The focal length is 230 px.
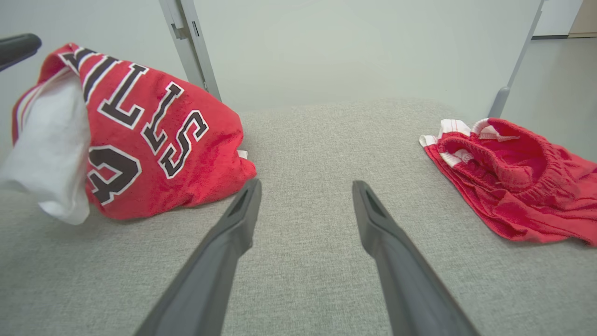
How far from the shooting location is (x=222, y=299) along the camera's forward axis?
66 millimetres

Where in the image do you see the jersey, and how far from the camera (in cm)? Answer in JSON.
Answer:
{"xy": [154, 140], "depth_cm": 20.3}

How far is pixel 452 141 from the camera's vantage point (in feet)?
0.780

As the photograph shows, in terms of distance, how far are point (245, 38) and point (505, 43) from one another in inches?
30.37

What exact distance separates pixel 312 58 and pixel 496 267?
0.628 metres

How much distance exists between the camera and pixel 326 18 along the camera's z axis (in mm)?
596

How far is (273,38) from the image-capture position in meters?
0.614

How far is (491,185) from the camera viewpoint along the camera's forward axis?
8.14 inches

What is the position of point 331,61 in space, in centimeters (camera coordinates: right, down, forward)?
(9.5, -30.4, 66.2)

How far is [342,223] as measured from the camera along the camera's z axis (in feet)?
0.671

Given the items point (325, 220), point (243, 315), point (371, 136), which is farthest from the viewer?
point (371, 136)

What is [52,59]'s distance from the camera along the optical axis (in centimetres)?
16.8

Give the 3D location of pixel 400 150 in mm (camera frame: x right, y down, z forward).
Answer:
(127, -20, 285)

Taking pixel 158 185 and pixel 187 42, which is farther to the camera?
pixel 187 42

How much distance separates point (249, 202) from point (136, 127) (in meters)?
0.163

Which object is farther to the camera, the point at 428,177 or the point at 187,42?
the point at 187,42

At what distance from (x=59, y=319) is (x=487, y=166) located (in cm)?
38.4

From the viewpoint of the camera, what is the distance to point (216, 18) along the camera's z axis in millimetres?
578
